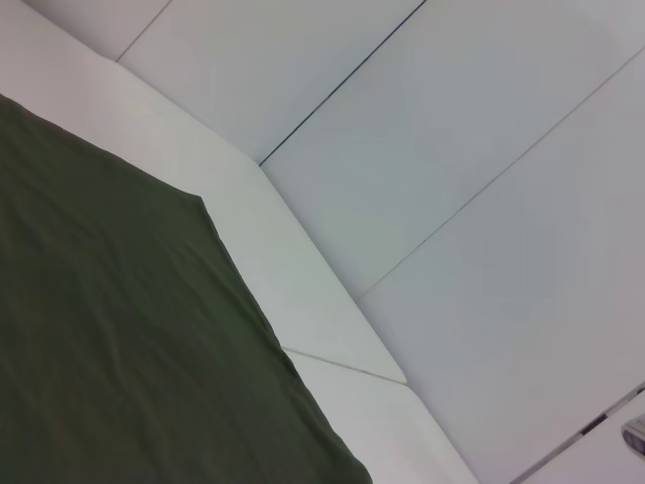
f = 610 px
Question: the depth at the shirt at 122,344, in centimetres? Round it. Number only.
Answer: 43

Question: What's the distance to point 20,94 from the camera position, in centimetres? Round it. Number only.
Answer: 60

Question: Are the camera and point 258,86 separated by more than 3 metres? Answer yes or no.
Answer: No

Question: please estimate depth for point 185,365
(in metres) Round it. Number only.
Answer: 0.48

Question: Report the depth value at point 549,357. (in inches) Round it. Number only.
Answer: 35

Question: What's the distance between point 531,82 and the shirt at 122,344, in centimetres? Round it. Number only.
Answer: 83

